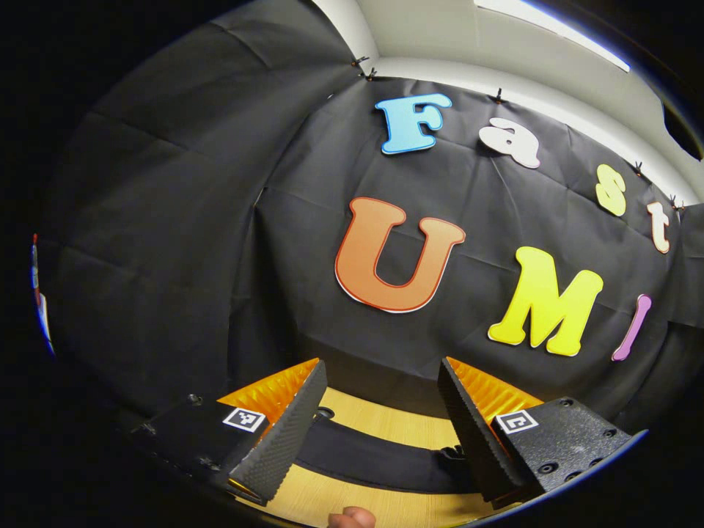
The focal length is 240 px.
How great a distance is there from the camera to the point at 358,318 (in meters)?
0.567

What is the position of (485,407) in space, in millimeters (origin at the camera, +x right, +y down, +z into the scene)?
(54, 71, 70)

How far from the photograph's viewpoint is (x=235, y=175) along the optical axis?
1.681 feet

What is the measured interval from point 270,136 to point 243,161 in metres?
0.115

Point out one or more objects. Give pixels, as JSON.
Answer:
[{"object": "jeans", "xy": [377, 460]}]

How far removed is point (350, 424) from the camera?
47.0cm

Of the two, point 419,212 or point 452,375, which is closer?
point 452,375

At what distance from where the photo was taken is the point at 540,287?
0.450 meters

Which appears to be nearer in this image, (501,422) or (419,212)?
(501,422)

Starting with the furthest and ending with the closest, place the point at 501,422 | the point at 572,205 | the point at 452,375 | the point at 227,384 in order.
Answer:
the point at 227,384
the point at 572,205
the point at 452,375
the point at 501,422

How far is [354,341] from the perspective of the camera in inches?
22.43

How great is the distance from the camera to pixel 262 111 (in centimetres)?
48.1

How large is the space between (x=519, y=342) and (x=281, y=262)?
2.181 ft

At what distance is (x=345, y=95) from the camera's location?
0.615 m

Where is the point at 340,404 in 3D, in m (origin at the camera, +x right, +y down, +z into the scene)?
(-0.051, 0.452, 0.560)

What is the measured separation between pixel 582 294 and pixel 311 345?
2.597ft

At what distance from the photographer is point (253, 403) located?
83 mm

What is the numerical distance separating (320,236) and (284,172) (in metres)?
0.241
